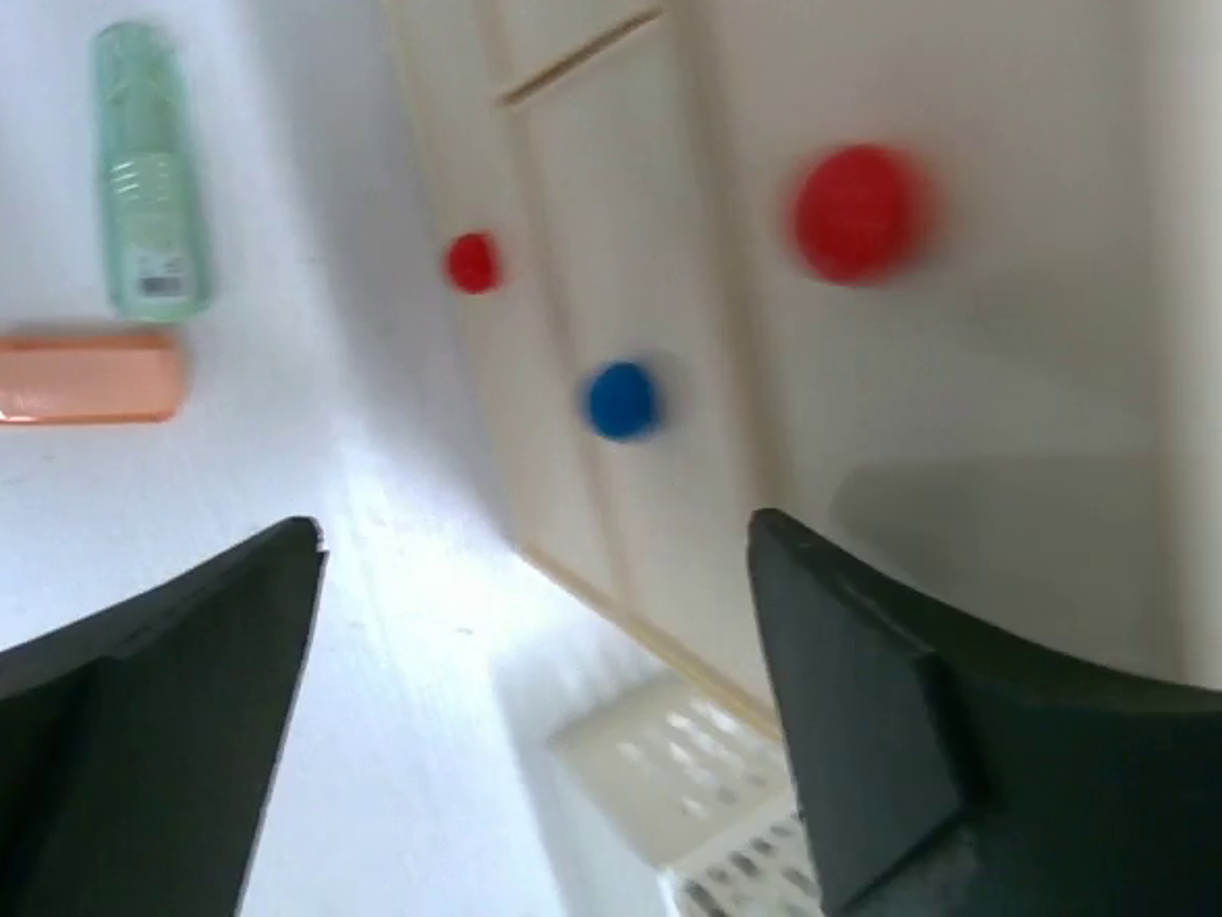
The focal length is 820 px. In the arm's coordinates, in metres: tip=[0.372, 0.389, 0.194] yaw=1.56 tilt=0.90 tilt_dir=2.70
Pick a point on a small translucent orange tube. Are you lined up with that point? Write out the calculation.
Small translucent orange tube: pixel (123, 376)
Going straight down, the gripper lands at: (343, 451)
Offset right in the image: about -0.066 m
Offset up in the image: about 0.027 m
Image right, in the arm's axes = (cos(yaw), sin(yaw)) = (cos(1.56), sin(1.56)) = (0.011, 1.000)
Image up, in the arm's axes = (-sin(yaw), cos(yaw)) = (-1.000, 0.011)
Move = offset right * image right + offset up * image up = -0.066 * (0.011, 1.000) + 0.027 * (-1.000, 0.011) = (-0.028, -0.066) m
New position = tip + move = (0.372, 0.389) + (-0.028, -0.066) = (0.344, 0.323) m
Length of the move = sqrt((-0.028)^2 + (-0.066)^2) = 0.072 m
Lined up (within 0.02 m)? 0.072 >= 0.02, so no
